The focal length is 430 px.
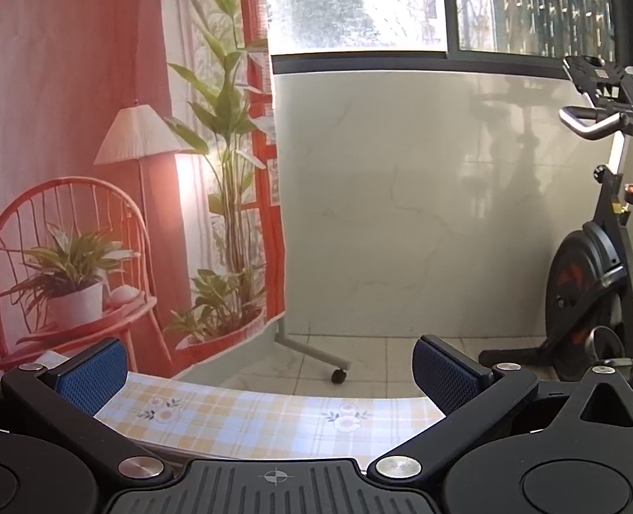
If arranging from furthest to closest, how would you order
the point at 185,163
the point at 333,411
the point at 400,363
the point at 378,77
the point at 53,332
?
1. the point at 400,363
2. the point at 378,77
3. the point at 185,163
4. the point at 53,332
5. the point at 333,411

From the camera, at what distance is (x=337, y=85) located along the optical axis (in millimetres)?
1370

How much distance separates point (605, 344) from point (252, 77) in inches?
44.73

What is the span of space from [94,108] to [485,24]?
53.87 inches

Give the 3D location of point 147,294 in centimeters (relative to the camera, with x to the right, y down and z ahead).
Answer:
(-42.0, 9.7, 104.1)

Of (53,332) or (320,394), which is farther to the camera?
(320,394)

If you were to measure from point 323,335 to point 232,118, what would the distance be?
913 mm

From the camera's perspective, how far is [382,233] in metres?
1.537

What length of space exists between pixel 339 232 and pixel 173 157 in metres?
0.698

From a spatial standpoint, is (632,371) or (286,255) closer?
(632,371)

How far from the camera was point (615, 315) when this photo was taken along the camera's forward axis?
0.968 metres

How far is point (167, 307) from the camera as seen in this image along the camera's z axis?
1.107 m

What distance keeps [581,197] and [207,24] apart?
4.566ft

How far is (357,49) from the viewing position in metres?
1.434

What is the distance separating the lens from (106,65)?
0.809 m

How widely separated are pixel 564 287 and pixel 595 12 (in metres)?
1.113

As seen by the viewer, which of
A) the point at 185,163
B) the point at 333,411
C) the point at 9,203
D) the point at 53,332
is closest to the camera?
the point at 333,411

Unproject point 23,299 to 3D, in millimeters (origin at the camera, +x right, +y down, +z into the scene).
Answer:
(-608, 96, 766)

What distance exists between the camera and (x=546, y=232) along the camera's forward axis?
147.3 centimetres

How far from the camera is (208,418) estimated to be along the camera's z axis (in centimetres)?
60.7

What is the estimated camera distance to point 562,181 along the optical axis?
4.616ft

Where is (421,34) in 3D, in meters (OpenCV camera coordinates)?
(0.393, -0.782, 1.391)

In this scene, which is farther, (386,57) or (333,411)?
(386,57)
